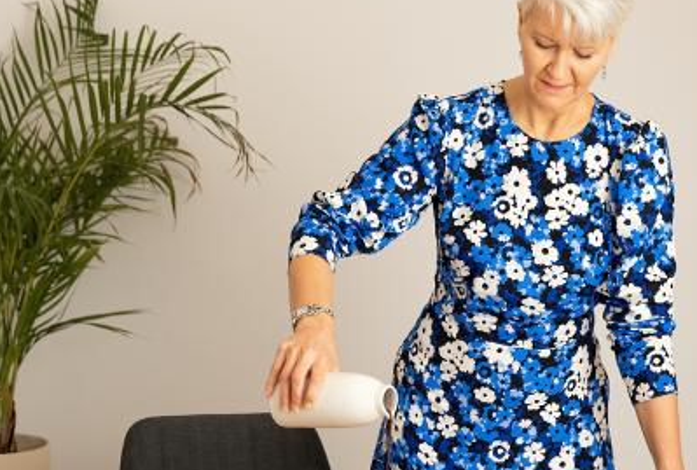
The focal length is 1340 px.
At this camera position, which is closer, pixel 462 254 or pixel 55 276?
pixel 462 254

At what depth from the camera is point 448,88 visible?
3782mm

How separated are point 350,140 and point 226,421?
1.31m

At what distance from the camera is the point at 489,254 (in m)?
2.14

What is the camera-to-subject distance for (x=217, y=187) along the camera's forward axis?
12.6ft

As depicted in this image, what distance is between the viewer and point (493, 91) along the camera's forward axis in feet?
7.20

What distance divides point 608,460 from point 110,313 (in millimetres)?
1870

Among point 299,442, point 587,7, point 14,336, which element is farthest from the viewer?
point 14,336

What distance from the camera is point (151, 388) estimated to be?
3.91m

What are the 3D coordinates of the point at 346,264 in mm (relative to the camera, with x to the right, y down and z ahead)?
(-5, 84, 3802)

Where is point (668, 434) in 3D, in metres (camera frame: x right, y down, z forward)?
(0.49, 0.30, 2.02)

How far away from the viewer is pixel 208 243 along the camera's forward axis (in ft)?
12.7

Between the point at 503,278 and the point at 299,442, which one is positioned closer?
the point at 503,278

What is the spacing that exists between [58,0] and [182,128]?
0.50 m

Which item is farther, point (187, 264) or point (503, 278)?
point (187, 264)

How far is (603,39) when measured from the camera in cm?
200

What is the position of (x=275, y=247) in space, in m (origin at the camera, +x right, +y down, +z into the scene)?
(-0.21, 0.04, 3.85)

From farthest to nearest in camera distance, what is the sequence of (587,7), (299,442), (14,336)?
(14,336)
(299,442)
(587,7)

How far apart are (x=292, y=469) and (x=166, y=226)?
134 centimetres

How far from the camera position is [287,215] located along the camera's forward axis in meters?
3.85

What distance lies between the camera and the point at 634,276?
210 centimetres

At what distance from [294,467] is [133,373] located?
131 centimetres

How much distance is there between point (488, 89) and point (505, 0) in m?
1.63
